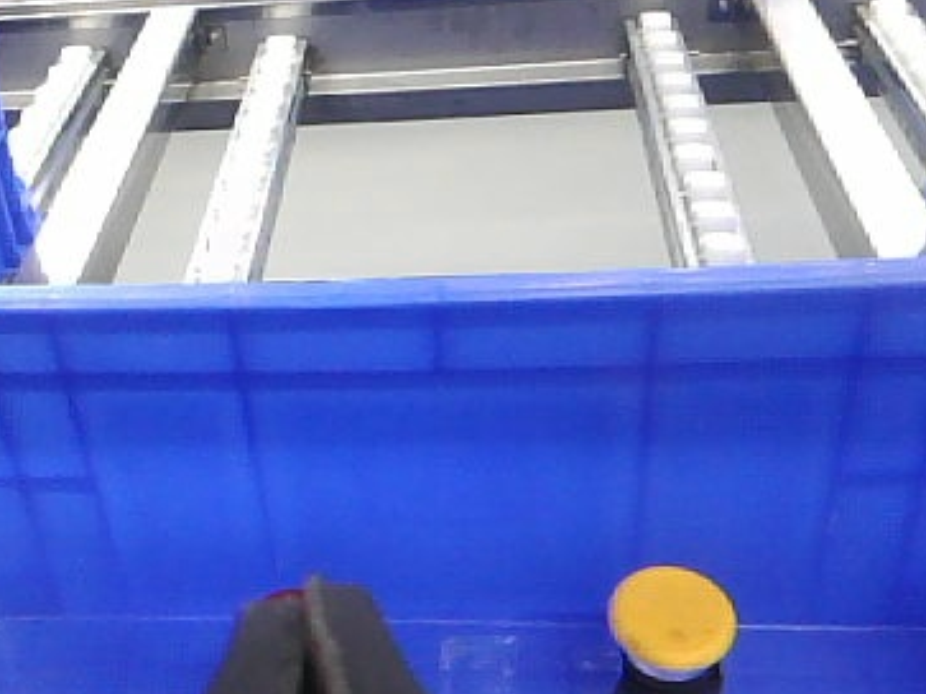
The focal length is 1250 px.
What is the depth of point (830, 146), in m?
0.75
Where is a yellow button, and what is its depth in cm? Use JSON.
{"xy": [674, 618], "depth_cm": 39.9}
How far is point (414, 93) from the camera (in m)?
1.06
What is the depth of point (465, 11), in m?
1.04
